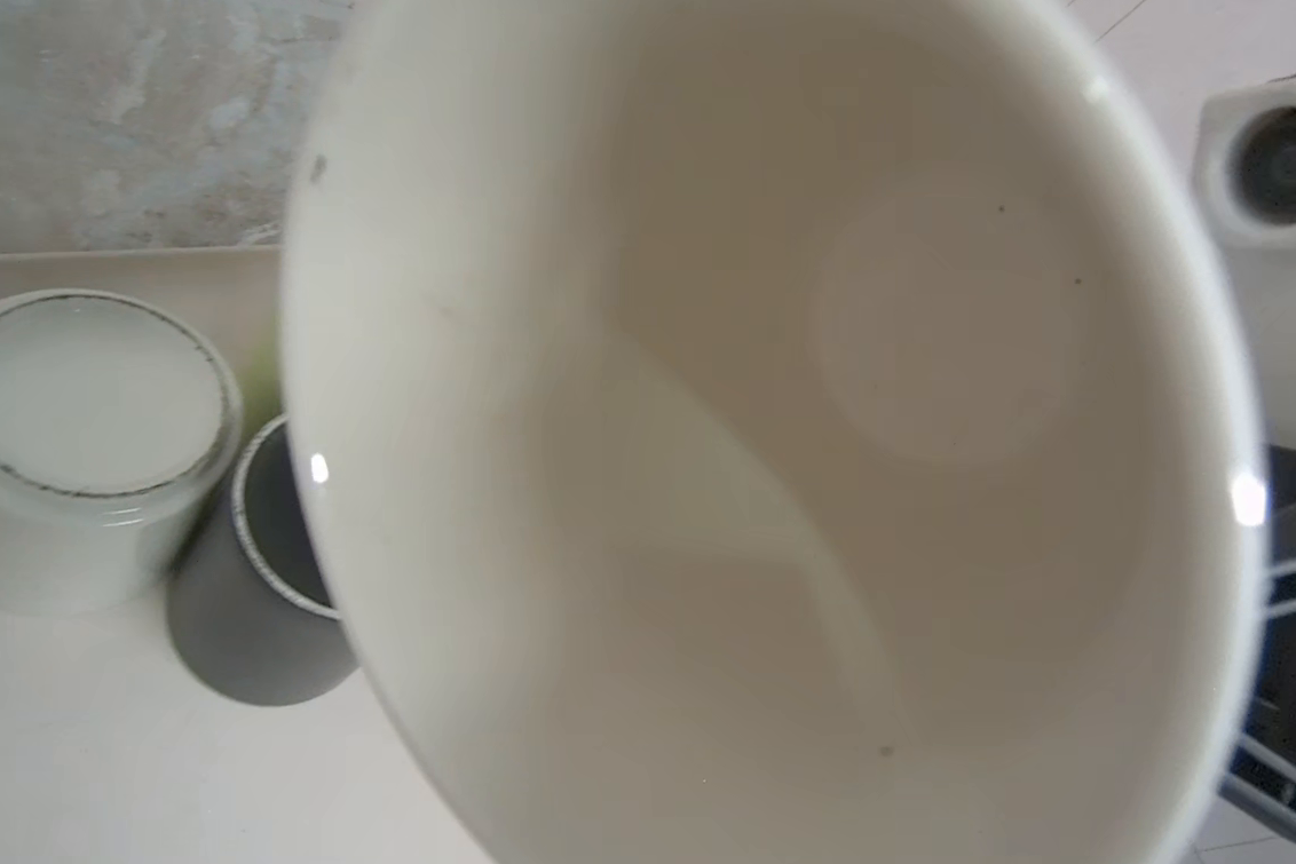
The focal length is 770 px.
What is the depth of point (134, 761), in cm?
27.4
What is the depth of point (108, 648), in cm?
28.5
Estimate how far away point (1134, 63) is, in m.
0.617
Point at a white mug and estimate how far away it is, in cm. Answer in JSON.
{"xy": [65, 411], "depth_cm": 23.8}
